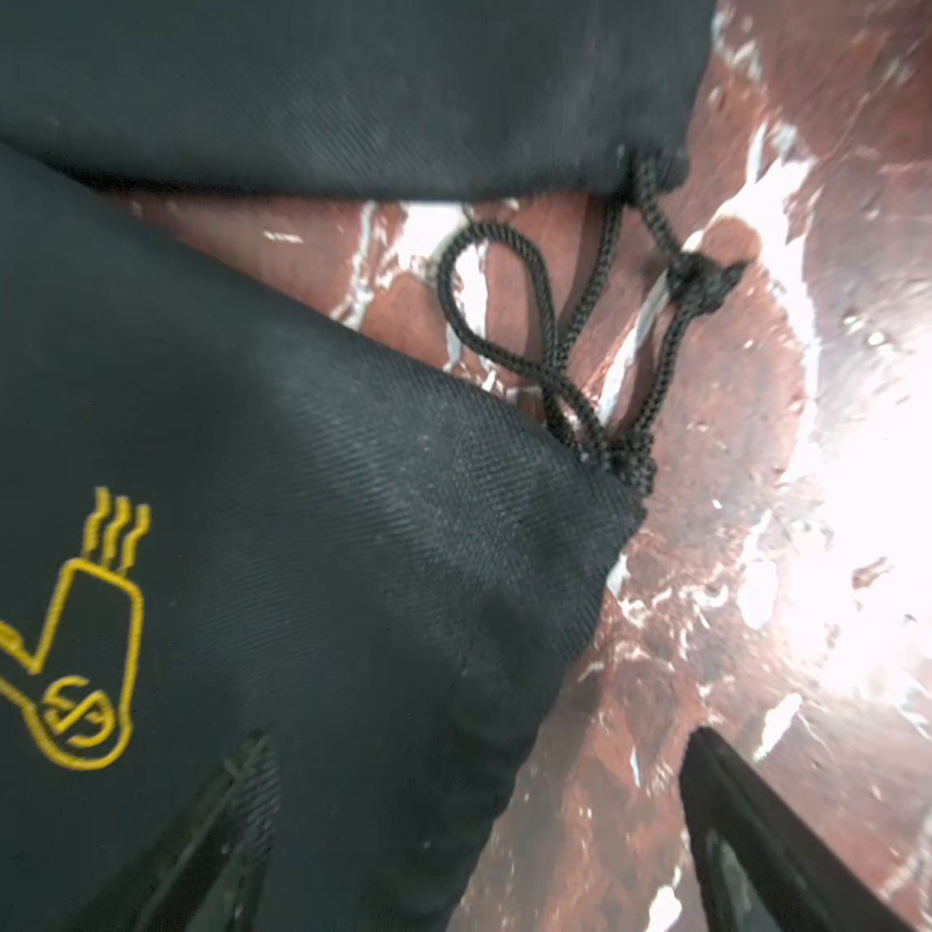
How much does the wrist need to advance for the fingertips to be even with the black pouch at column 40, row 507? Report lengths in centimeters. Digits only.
4.5
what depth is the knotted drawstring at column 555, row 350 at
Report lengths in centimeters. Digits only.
11.2
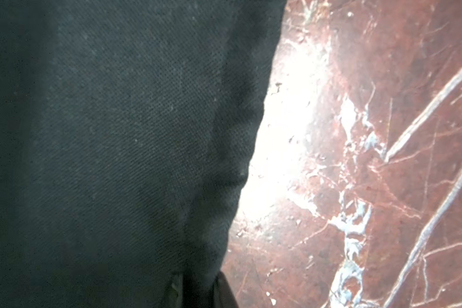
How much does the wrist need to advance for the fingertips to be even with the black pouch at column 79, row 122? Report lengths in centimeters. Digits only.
2.5
